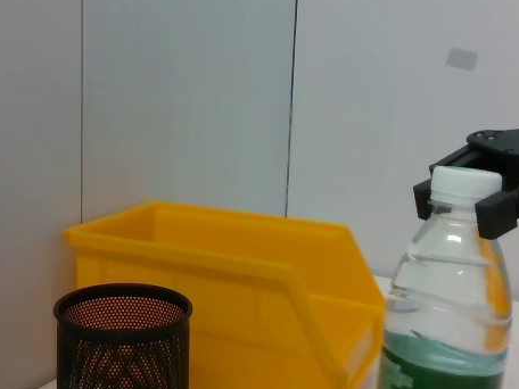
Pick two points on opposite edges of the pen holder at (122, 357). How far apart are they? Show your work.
Real span ≈ 7.6 cm
Edges: (57, 357), (188, 357)
Span in the image = 188 - 57 = 131 px
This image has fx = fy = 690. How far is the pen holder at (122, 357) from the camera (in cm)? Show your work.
Distance from the camera = focal length * real span / span in the image = 690 * 7.6 / 131 = 40.0 cm
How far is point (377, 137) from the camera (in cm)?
84.3
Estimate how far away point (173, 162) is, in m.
0.681
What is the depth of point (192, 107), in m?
0.699
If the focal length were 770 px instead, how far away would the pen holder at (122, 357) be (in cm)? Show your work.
Distance from the camera = focal length * real span / span in the image = 770 * 7.6 / 131 = 44.7 cm
